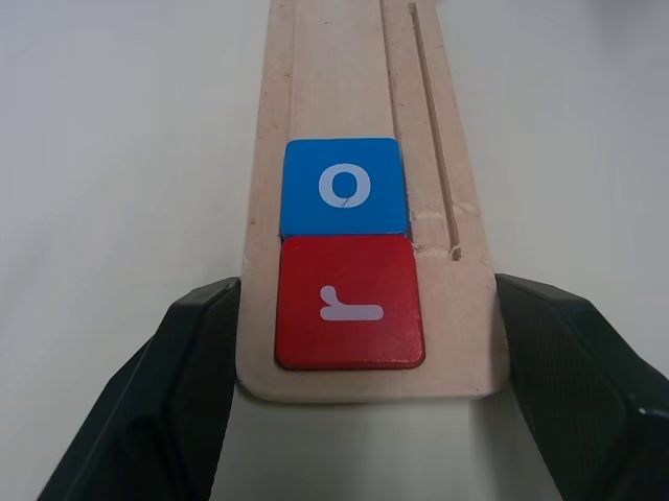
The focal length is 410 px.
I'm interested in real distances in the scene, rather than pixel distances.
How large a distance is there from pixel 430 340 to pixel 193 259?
0.07 metres

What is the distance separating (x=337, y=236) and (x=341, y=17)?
0.09 m

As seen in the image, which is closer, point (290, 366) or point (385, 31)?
point (290, 366)

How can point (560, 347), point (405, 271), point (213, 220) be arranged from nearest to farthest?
point (560, 347), point (405, 271), point (213, 220)

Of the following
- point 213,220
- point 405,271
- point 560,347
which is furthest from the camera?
point 213,220

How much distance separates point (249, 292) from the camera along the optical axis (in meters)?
0.10

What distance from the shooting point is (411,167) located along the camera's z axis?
0.12 m

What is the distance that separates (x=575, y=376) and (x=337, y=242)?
0.06 meters

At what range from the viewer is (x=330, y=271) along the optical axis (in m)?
0.10

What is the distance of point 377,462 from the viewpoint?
8.7 centimetres

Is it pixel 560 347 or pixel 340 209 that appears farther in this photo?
pixel 340 209

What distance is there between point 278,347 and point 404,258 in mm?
35

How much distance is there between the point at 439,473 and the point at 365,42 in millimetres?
135

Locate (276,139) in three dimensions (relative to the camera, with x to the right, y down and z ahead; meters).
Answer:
(-0.018, -0.032, 0.126)

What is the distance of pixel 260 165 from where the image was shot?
0.398ft

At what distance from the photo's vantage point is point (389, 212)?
105 mm

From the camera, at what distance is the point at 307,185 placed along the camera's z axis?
0.11m

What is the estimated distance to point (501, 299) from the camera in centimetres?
9.6

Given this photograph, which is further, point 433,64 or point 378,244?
point 433,64

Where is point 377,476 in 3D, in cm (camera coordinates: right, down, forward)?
(0.9, 4.8, 8.6)

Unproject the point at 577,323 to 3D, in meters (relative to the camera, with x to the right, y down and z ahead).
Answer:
(0.041, 0.013, 0.071)

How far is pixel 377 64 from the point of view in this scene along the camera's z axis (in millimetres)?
142

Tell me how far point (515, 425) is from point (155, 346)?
7.7 centimetres
